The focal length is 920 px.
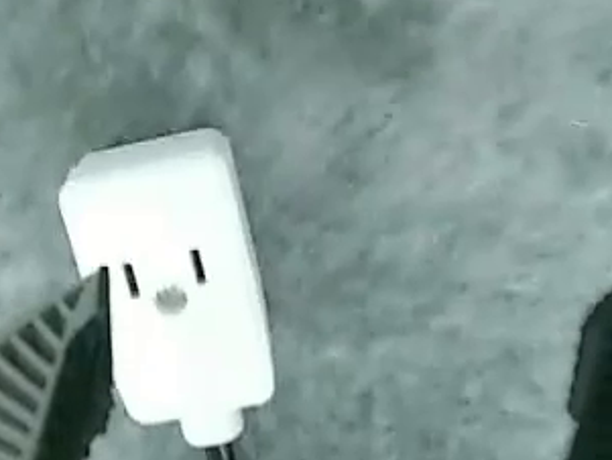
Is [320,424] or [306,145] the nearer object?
[306,145]

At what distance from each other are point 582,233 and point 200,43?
3.42 inches

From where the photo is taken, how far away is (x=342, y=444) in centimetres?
21.5

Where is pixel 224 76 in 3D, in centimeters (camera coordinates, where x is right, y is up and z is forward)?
(-1.6, 3.0, 18.0)

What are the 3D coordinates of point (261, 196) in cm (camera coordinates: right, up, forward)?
(-0.9, 0.7, 19.0)

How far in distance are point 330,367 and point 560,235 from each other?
0.183 feet

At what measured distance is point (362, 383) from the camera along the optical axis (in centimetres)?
20.8

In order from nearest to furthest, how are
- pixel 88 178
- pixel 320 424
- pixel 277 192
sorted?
pixel 88 178 < pixel 277 192 < pixel 320 424

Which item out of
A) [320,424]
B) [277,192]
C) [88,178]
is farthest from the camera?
[320,424]

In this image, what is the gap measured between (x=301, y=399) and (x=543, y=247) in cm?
6.2

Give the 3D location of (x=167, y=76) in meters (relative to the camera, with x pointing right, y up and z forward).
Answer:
(-0.027, 0.031, 0.180)

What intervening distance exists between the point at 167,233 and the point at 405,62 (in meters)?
0.06

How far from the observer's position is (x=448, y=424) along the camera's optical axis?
21.3 cm

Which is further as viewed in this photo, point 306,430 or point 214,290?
point 306,430

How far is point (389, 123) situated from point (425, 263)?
3.2cm

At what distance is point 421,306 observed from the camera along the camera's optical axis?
20.1cm

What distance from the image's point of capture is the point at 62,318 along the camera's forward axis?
0.11 meters

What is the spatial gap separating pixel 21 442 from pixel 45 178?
0.338 ft

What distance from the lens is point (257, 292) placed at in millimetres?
180

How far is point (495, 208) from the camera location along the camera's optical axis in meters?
0.19

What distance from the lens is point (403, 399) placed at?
21.0 cm

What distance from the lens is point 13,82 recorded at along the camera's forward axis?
178 millimetres
